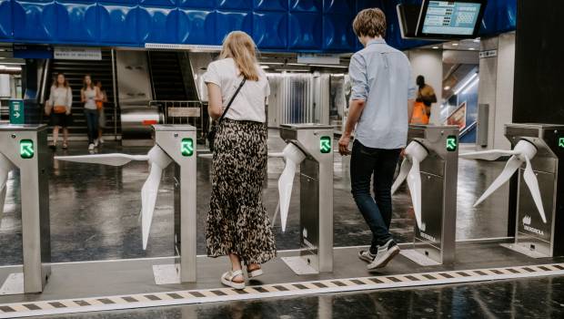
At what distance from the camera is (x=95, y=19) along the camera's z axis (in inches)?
485

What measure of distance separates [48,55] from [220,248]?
10.5 m

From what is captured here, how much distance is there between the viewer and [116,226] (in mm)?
5453

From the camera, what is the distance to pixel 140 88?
55.2 ft

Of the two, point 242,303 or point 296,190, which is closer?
point 242,303

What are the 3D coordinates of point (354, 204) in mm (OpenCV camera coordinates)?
(812, 506, 6781)

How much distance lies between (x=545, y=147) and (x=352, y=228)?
6.04ft

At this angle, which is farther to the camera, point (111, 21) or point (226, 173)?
point (111, 21)

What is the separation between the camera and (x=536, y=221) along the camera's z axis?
4.53 metres

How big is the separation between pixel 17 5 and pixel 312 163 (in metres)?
10.2

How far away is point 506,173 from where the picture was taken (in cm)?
441

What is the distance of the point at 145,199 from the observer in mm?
3670

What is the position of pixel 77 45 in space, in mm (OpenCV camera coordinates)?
(-4211, -2354, 12453)

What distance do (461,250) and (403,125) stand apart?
128 cm

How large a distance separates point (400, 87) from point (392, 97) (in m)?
0.10

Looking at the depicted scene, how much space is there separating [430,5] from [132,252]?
20.0ft

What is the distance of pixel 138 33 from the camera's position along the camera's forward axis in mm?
12555

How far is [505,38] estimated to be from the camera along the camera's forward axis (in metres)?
11.3

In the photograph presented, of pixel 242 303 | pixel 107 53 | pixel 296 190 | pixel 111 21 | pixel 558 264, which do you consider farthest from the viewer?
pixel 107 53

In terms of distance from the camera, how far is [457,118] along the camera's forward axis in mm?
21781

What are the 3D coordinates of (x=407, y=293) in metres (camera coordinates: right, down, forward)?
(0.73, 0.78, 3.54)

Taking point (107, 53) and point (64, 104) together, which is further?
point (107, 53)

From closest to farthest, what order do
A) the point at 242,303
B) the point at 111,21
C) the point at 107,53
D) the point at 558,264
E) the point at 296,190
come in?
the point at 242,303
the point at 558,264
the point at 296,190
the point at 111,21
the point at 107,53
